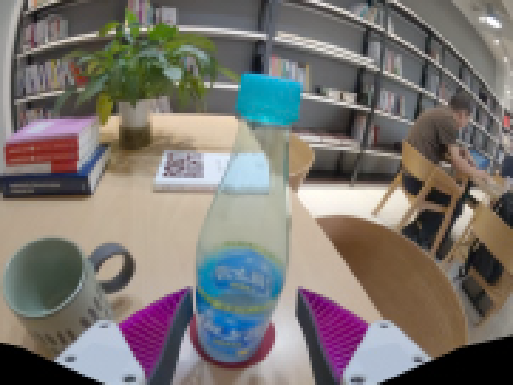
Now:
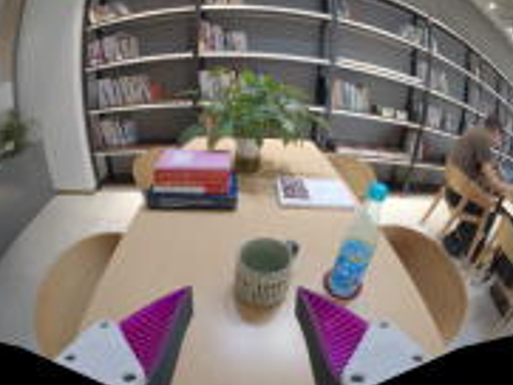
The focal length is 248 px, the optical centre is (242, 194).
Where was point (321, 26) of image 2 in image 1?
[262, 2]
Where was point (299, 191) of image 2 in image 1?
[189, 167]
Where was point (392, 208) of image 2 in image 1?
[339, 198]
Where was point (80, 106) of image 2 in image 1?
[7, 95]
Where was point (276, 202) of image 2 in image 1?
[151, 183]
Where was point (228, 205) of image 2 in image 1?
[80, 188]
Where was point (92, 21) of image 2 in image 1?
[29, 5]
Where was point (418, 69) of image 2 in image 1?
[370, 49]
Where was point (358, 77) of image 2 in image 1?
[300, 55]
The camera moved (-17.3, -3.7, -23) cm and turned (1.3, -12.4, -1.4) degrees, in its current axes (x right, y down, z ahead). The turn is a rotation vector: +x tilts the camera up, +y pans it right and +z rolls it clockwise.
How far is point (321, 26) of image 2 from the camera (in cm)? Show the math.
Match in image 1: (262, 2)
Lens distortion: too large to triangulate
Estimated depth ≈ 176.1 cm
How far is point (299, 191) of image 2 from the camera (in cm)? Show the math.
Match in image 1: (189, 167)
Lens distortion: small
Without the rotation = (189, 167) rotated by (-1.3, 12.4, 1.4) degrees = (244, 173)
Parallax in x = 244 − 299 = -55 px
Pixels from centre = 244 − 242 = 2 px
Depth = (focal length × move right − pixels from centre × move ahead) ÷ parallax = (248 × (-17.3) − 2 × (-23)) ÷ (-55) = (-4290.4 − (-46)) ÷ (-55) = -4244.4 ÷ (-55) = 77.2 cm
